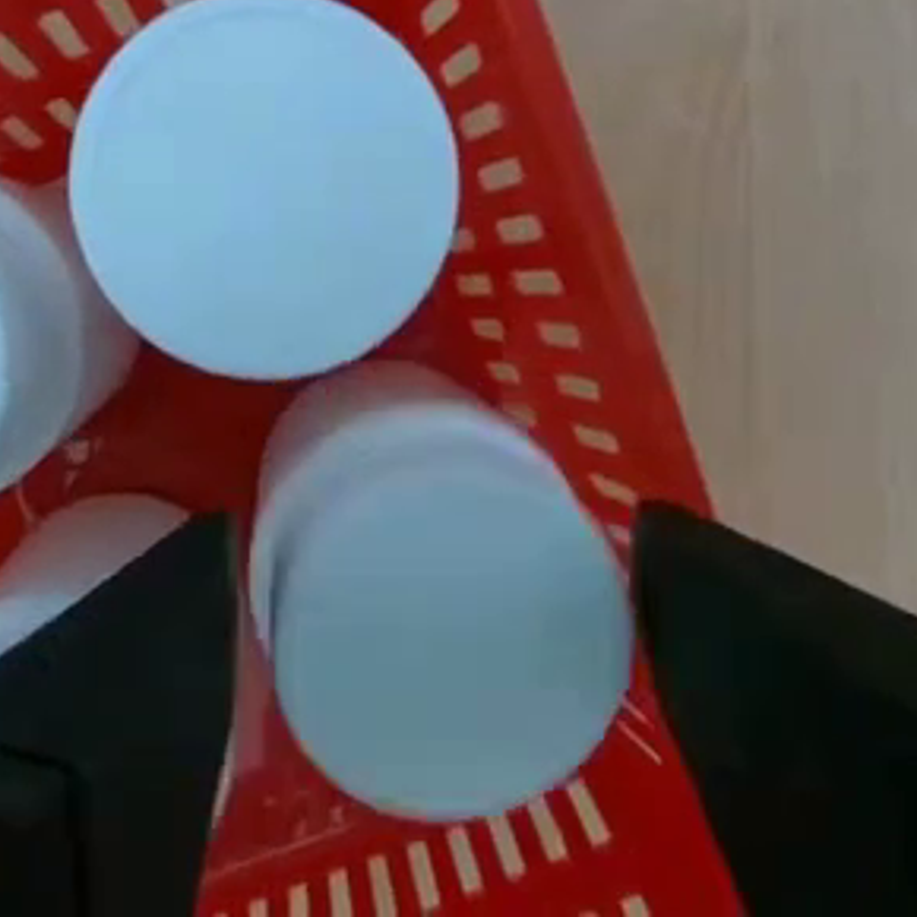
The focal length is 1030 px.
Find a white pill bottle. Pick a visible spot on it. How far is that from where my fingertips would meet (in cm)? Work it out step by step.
Where the fingertips would meet: pixel (429, 536), depth: about 11.0 cm
White pill bottle: pixel (441, 618), depth: about 9.5 cm
Ahead = object depth - fingertip depth = 9.5 - 11.0 = -1.5 cm
Right of the fingertips: about 0.0 cm
Down from the fingertips: about 0.5 cm
Straight-line distance = sqrt(ahead^2 + right^2 + down^2) = sqrt((-1.5)^2 + 0.0^2 + 0.5^2) = 1.6 cm
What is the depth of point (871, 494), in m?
0.19
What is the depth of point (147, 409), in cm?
17.7
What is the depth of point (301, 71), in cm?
9.8
